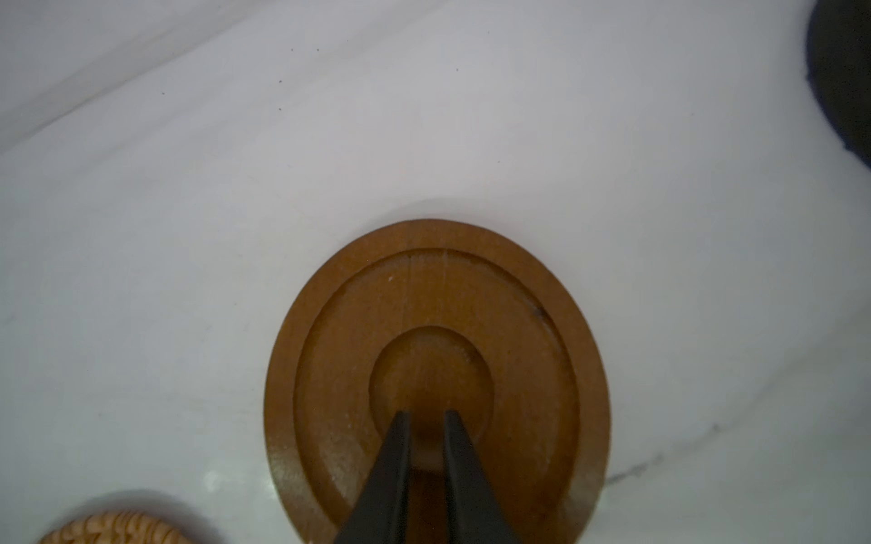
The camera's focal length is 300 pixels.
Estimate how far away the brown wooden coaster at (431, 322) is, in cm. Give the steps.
Physical size ≈ 10.7 cm
Edges: (266, 381), (605, 381)
Size in the image = 605 - 266 = 339 px
Distance from the camera = focal length * physical size / size in the image = 300 * 10.7 / 339 = 9.5 cm
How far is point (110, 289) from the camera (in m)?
0.124
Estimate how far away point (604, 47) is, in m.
0.122
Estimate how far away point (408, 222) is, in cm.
10.6
